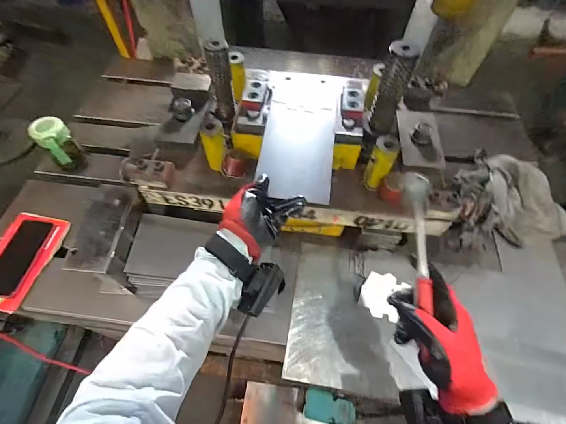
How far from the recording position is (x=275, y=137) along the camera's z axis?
522 millimetres

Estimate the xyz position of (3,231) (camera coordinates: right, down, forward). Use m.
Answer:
(-0.618, 0.042, 0.668)

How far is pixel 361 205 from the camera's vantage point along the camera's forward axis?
21.64 inches

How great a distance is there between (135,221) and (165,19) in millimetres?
679

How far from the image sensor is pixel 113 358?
29.1 centimetres

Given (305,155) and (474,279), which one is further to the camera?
(474,279)

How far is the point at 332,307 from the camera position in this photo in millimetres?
581

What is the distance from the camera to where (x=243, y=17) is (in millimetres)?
1872

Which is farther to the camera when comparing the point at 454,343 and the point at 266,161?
the point at 266,161

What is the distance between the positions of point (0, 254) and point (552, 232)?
115.6 centimetres

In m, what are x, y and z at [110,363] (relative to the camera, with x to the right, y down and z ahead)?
(-0.165, 0.145, 0.289)

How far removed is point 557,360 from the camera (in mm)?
537

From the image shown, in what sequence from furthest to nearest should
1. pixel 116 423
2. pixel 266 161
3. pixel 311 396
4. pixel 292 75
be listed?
pixel 311 396 > pixel 292 75 > pixel 266 161 > pixel 116 423

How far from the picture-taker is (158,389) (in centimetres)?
27.9

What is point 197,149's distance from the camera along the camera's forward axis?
61.1 cm

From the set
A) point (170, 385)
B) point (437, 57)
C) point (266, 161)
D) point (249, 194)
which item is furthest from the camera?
point (437, 57)

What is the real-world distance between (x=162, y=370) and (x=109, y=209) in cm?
34.7

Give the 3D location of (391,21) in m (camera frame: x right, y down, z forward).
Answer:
(0.521, -0.912, 1.448)

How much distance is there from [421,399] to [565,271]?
531mm

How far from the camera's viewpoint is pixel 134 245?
1.856 ft

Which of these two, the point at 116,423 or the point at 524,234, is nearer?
the point at 116,423

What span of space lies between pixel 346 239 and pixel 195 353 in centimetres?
40.0

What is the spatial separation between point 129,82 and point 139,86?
3.2 centimetres
